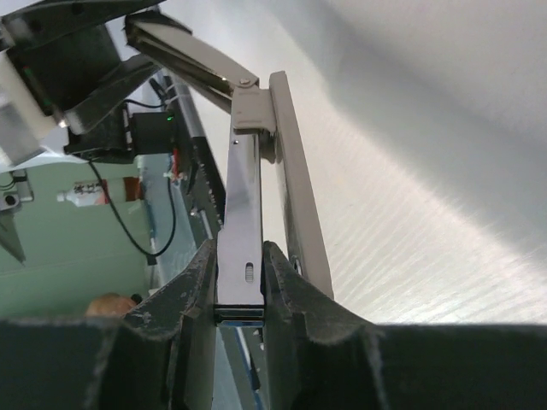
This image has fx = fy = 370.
- The spot at [240, 79] — depth, in cm? No need to be exact.
= 21
- Which object lies further away from the lens, the spot at [211, 276] or the spot at [60, 68]?
= spot at [60, 68]
- Which is farther away in this picture, the spot at [73, 148] or the spot at [116, 258]?
= spot at [116, 258]
- Need the closer of the spot at [430, 258] and the spot at [228, 103] to the camera.
= spot at [430, 258]
- distance from the spot at [240, 79] to the spot at [116, 258], in cm? No need to be exact.
= 175
